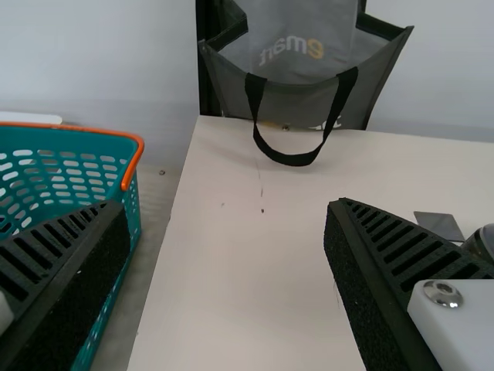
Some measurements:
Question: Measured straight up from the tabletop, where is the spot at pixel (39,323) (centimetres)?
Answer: 26.9 centimetres

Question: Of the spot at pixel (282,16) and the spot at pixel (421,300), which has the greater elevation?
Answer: The spot at pixel (421,300)

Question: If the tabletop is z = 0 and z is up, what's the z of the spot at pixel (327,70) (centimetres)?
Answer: 6.4 centimetres

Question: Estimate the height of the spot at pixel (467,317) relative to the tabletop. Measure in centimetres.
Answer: 28.1 centimetres

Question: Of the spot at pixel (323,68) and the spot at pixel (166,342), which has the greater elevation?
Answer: The spot at pixel (323,68)

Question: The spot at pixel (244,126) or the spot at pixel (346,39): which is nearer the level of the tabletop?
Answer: The spot at pixel (244,126)

